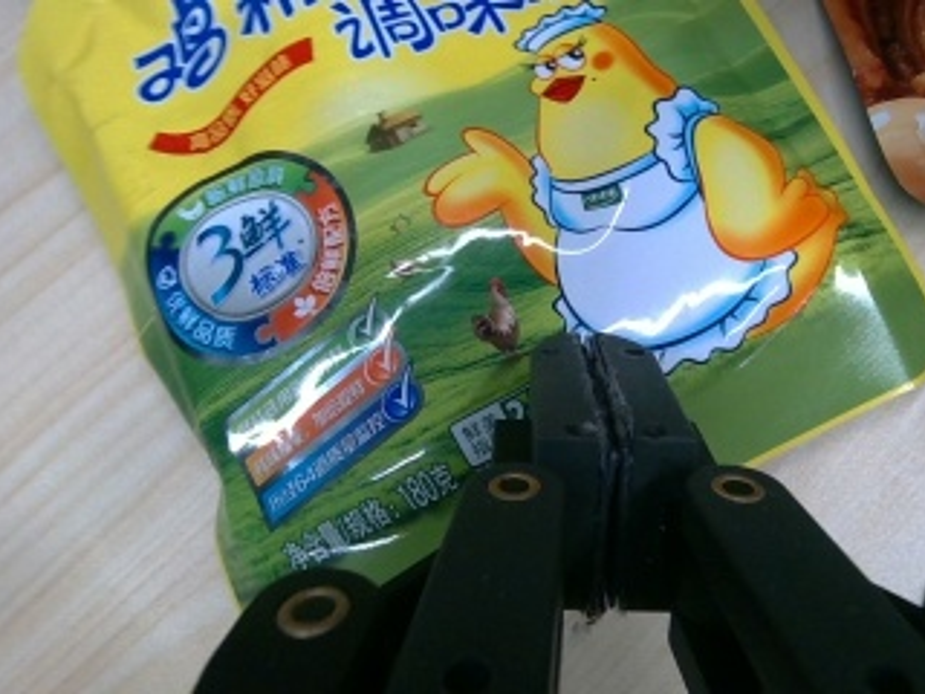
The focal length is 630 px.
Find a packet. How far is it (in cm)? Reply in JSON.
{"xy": [394, 180], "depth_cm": 11.7}
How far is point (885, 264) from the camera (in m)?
0.115
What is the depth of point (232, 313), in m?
0.115
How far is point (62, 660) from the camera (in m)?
0.124
